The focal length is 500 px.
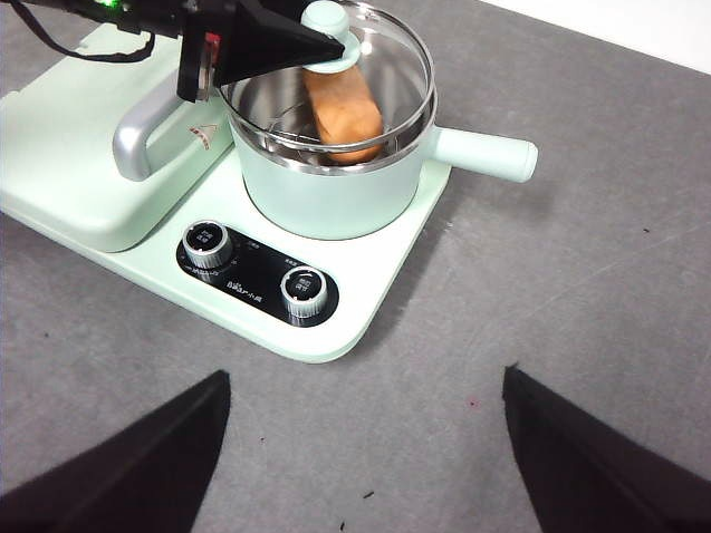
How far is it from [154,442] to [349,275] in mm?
305

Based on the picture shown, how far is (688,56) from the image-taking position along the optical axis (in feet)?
2.044

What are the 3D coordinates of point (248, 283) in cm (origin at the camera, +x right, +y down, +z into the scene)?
(-8.0, 1.3, 37.9)

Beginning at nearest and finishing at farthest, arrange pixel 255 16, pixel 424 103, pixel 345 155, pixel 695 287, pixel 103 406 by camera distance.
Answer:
pixel 255 16 < pixel 345 155 < pixel 424 103 < pixel 103 406 < pixel 695 287

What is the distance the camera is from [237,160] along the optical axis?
1.456 ft

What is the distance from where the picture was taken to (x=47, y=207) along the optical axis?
1.232 ft

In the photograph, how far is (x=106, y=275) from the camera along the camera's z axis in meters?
0.443

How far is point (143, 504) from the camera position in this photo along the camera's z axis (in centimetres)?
8.5

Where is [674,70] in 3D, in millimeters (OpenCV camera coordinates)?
(400, -246, 624)

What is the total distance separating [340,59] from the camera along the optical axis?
0.337m

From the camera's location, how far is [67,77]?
0.443 meters

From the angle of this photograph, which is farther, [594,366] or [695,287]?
[695,287]

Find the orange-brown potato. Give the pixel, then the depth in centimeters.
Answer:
[344,109], 36.4 centimeters

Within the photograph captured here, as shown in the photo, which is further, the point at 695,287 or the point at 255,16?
the point at 695,287

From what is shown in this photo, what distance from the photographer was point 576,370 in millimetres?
415

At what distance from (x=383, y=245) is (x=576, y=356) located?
188 millimetres

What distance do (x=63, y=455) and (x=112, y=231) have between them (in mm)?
165

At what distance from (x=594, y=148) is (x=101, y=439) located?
0.544m
